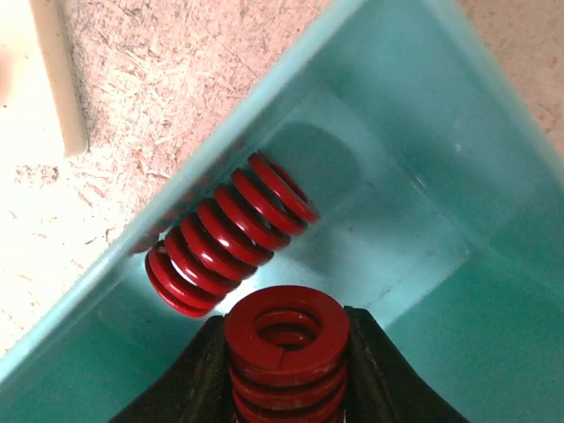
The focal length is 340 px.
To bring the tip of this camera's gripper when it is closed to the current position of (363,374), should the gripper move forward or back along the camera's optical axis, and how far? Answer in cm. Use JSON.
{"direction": "back", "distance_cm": 2.6}

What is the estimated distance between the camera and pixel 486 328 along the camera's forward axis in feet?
0.390

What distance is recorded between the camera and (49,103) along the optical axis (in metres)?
0.103

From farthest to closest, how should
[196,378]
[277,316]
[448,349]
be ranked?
1. [448,349]
2. [277,316]
3. [196,378]

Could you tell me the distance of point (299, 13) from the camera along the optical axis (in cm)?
11.2

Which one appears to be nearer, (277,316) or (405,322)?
(277,316)

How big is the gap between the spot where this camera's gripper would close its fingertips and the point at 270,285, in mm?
42

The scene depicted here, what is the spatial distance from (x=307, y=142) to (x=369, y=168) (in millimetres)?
25

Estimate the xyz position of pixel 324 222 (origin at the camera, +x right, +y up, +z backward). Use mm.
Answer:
(17, -5, -131)

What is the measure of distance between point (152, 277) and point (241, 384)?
0.153 ft

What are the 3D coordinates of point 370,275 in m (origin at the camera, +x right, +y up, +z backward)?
(0.037, -0.026, -0.139)

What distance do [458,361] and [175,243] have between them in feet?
0.340

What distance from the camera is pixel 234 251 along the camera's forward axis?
0.323ft

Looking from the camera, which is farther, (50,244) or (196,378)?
(50,244)

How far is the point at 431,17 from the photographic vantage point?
0.051 metres

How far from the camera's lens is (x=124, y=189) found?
0.124 meters

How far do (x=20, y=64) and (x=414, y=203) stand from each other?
0.138 metres

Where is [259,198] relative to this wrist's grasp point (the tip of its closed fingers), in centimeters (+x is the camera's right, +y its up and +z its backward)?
(-0.7, 3.6, -0.2)

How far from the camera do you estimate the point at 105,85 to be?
0.115 metres

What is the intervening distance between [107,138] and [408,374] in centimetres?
11.6

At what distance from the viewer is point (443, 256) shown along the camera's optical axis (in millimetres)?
138

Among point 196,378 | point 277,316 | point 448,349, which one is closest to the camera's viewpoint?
point 196,378

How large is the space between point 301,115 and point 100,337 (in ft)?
0.374

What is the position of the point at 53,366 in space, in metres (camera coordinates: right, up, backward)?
(-0.075, -0.051, -0.112)

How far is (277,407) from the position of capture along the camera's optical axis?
7.6 cm

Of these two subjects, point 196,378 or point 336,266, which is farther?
point 336,266

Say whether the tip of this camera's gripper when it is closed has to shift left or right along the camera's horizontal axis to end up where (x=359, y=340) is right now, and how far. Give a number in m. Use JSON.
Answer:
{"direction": "right", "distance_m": 0.017}
